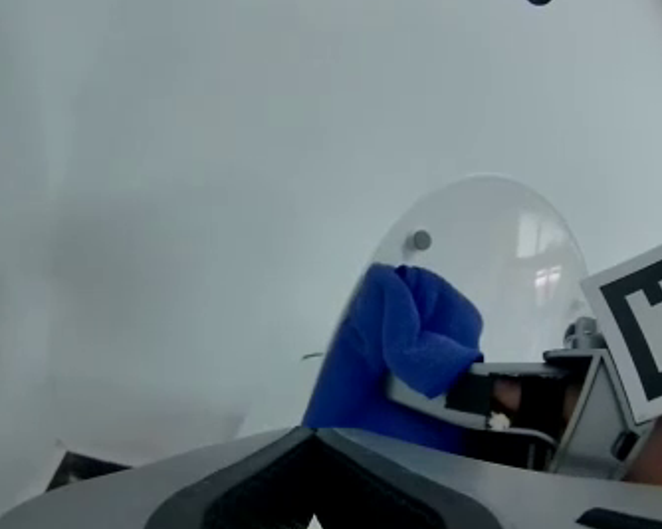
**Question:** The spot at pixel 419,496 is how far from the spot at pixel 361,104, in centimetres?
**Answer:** Around 56.5 centimetres, point to point.

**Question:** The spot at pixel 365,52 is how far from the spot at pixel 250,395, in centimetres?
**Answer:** Around 68.8 centimetres, point to point.

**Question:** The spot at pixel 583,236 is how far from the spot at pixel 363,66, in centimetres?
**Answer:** Around 74.8 centimetres, point to point.

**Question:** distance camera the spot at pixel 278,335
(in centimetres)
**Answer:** I'd say 54.3 centimetres.

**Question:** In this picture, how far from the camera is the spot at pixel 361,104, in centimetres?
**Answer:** Depth: 50.7 centimetres.

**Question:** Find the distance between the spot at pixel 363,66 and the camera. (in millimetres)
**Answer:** The camera is 493 millimetres from the spot at pixel 363,66.

